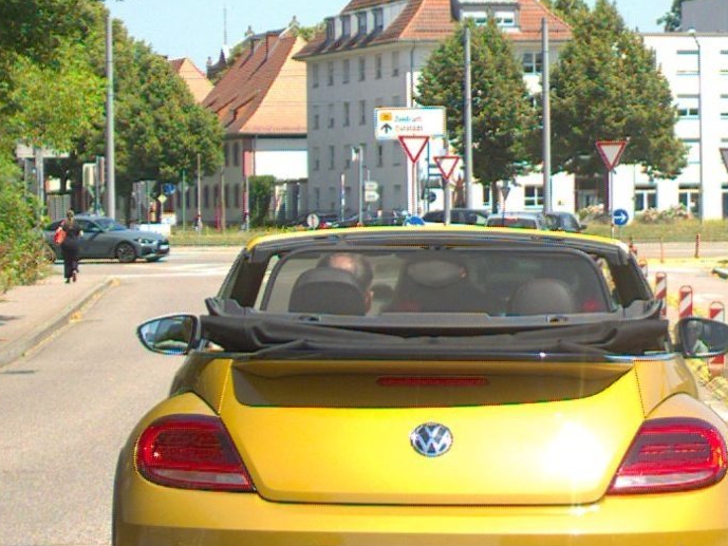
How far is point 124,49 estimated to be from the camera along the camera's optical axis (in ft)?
163

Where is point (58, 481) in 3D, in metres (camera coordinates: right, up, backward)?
(-1.83, -1.23, -21.74)

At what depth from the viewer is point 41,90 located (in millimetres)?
44061

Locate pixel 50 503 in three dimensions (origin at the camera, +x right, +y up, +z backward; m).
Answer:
(-1.72, -1.25, -19.87)

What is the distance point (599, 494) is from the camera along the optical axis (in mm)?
10039

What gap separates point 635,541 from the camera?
9205mm

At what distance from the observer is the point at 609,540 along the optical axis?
30.2ft

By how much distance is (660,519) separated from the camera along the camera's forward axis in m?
9.29

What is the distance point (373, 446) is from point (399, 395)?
5.9 inches

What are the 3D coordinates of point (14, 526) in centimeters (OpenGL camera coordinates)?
(-176, -127, -1824)

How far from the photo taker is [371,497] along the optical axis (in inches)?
363

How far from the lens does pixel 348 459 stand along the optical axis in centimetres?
930

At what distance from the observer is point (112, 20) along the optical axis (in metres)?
43.9
